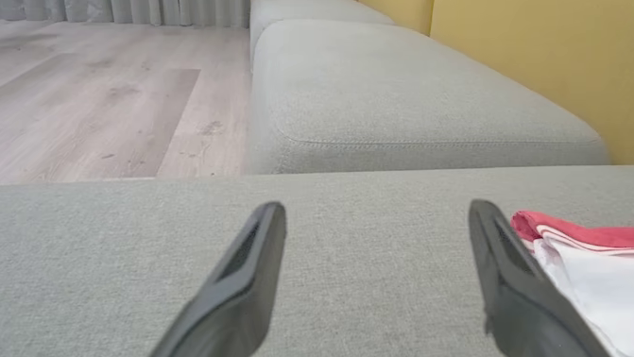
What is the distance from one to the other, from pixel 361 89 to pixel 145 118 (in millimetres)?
1138

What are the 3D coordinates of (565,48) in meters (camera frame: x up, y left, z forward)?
(0.262, -0.496, 0.865)

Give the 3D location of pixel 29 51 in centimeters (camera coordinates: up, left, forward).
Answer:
(65.5, 146.9, 251.7)

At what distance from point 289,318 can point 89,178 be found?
3.760ft

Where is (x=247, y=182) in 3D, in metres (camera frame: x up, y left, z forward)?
(-0.004, 0.061, 0.417)

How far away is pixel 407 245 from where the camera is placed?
0.307 meters

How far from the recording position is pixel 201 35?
124.66 inches

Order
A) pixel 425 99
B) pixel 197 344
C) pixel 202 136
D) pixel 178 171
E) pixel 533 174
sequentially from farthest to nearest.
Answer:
pixel 202 136 > pixel 178 171 > pixel 425 99 > pixel 533 174 > pixel 197 344

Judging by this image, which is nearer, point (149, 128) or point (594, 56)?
point (594, 56)

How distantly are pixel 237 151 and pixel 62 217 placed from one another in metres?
1.089

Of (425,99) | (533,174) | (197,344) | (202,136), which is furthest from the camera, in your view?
(202,136)

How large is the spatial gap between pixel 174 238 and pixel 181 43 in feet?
9.192

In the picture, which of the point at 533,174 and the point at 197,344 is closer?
the point at 197,344

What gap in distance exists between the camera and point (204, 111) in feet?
5.762

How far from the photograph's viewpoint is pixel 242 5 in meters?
3.509

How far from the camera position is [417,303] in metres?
0.255

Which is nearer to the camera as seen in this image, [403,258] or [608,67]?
[403,258]

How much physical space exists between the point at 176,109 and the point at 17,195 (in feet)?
4.640

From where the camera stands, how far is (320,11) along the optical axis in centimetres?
181.7

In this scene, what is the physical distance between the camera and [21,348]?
233 mm

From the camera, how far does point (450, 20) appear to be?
143.1cm

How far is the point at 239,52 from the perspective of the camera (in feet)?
8.980

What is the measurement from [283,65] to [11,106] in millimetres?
1292
